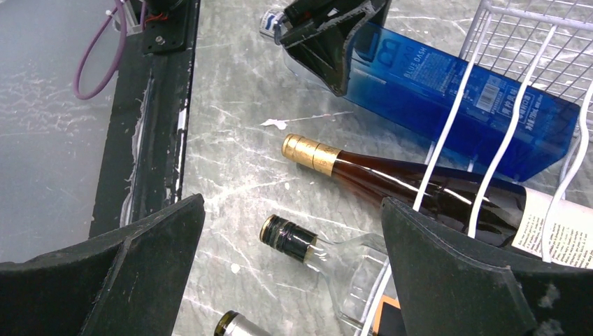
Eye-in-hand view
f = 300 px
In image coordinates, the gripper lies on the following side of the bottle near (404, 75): left.
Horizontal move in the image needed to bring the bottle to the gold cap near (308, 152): left.
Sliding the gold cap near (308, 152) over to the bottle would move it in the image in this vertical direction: up.
